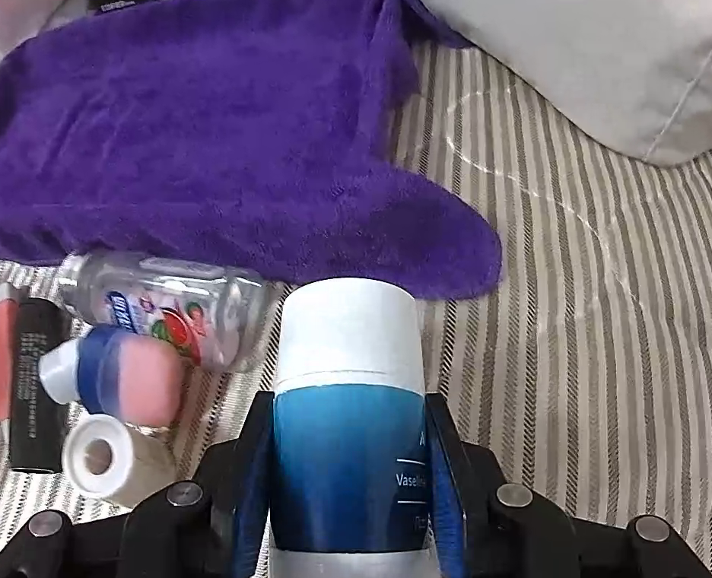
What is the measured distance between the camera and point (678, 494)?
0.128 metres

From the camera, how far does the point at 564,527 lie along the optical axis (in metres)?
0.066

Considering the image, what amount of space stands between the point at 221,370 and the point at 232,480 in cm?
9.0

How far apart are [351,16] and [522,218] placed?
0.170 metres

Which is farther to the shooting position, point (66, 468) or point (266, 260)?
point (266, 260)

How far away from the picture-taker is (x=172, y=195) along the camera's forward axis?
0.698 ft

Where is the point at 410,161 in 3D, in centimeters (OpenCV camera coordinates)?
(2.6, -6.0, 21.6)

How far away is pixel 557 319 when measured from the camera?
0.552 feet

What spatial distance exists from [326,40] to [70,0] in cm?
29.4

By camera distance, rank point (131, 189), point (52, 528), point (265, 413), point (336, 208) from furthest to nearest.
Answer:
point (131, 189) > point (336, 208) > point (265, 413) > point (52, 528)

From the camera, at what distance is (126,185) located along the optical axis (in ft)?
0.725

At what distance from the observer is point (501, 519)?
0.071m

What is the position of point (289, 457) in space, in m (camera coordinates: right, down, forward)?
(-0.014, 0.036, 0.095)

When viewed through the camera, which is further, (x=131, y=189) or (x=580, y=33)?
(x=131, y=189)

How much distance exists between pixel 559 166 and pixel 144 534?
22.1 cm

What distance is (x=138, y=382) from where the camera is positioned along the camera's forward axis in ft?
0.474

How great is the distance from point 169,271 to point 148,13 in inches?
9.92

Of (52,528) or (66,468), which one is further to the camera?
(66,468)

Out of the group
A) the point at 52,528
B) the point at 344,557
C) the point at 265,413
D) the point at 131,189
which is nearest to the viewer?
the point at 52,528

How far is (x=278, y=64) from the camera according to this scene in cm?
25.8

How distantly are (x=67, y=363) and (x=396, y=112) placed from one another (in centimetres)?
19.6

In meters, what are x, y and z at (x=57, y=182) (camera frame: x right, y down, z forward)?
(-0.176, -0.063, 0.231)

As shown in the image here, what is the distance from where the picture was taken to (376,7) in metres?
0.242
